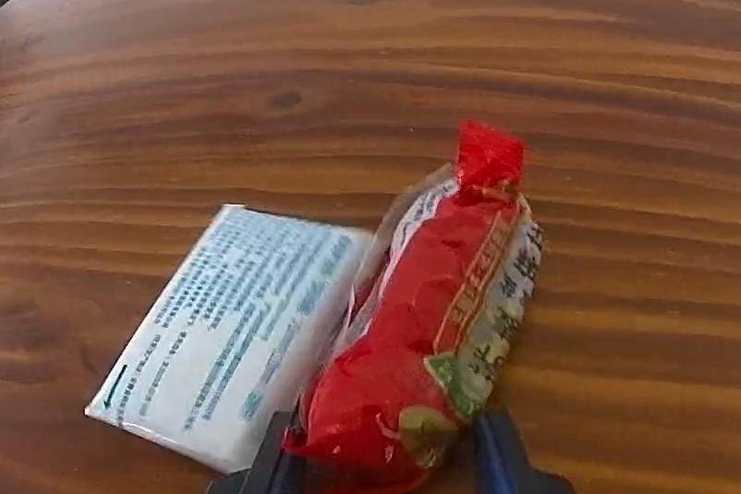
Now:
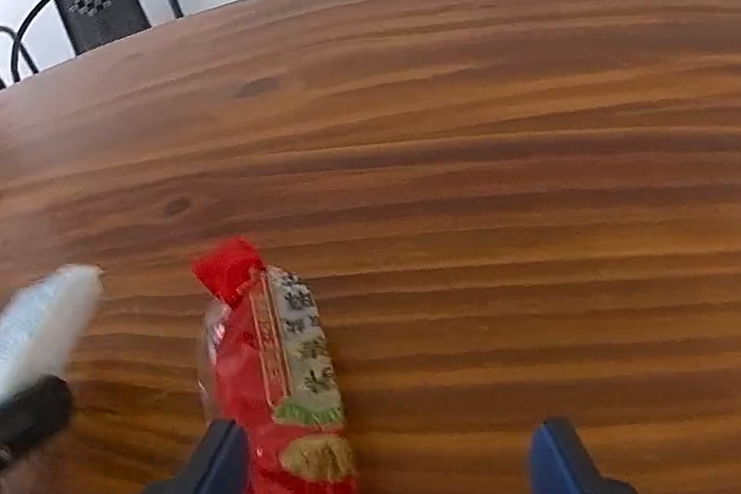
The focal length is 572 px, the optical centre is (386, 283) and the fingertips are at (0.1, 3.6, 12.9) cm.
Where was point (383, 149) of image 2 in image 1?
[512, 77]
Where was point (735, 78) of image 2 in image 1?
out of view
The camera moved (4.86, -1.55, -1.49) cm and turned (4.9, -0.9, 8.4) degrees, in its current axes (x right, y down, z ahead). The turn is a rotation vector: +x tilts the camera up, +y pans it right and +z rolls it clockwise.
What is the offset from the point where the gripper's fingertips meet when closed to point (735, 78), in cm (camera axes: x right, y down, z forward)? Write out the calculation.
In image 1: out of view, so can't triangulate
Estimated depth ≈ 23.7 cm
Right of the camera ≈ 17.7 cm
Down from the camera ≈ -10.4 cm
From the fingertips = (right, down, depth) - fingertips = (17.7, -10.4, 23.7) - (0.1, 3.6, 12.9) = (17.6, -14.0, 10.8) cm
Would the fingertips close on that exact spot? no
